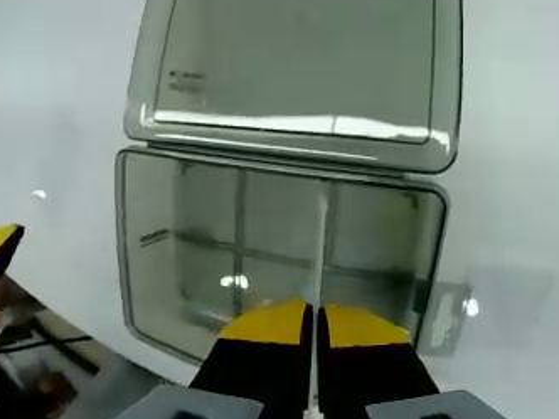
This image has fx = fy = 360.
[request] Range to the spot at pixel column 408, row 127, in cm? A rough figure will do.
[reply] 14 cm
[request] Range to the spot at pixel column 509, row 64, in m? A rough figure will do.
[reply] 0.14 m
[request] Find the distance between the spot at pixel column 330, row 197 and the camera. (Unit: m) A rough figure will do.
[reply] 0.18 m
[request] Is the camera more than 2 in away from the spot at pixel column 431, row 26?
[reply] yes
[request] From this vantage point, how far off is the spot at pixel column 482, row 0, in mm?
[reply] 132 mm
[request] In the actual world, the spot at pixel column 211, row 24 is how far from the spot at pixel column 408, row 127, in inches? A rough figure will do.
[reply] 4 in
